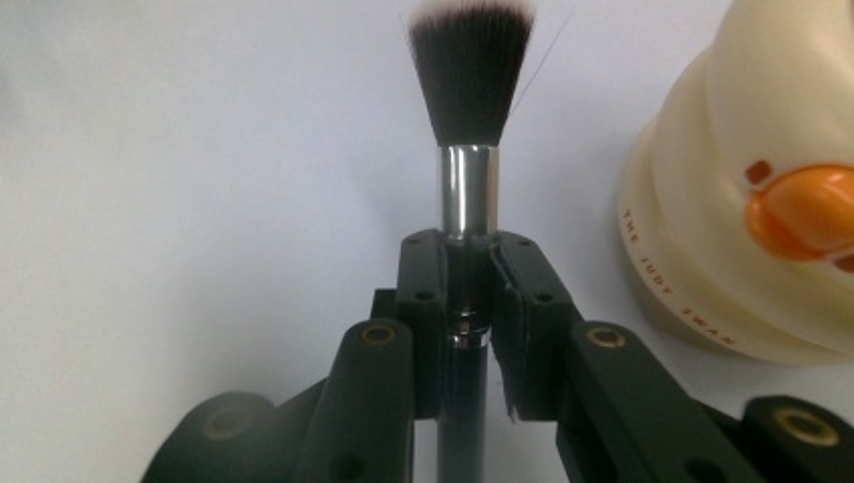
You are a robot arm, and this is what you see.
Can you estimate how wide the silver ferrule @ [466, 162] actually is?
about 11 millimeters
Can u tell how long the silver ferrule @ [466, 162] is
about 18 millimeters
